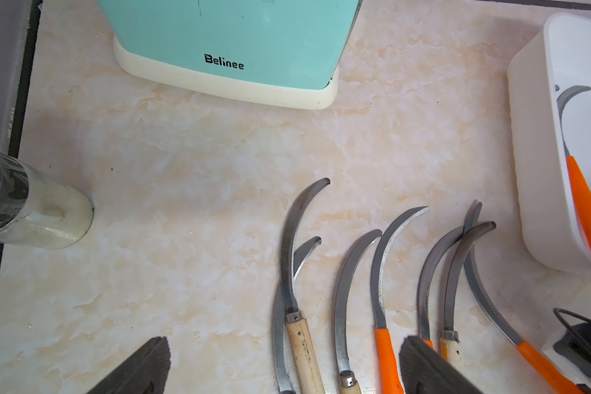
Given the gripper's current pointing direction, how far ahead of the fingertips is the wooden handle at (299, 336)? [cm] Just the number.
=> 11.3
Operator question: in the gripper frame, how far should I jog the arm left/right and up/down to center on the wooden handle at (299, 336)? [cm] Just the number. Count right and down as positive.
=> [1.9, 13.7]
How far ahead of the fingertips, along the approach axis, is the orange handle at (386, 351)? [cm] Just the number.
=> 11.9
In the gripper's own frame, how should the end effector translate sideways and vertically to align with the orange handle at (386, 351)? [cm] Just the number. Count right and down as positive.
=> [11.7, 16.9]
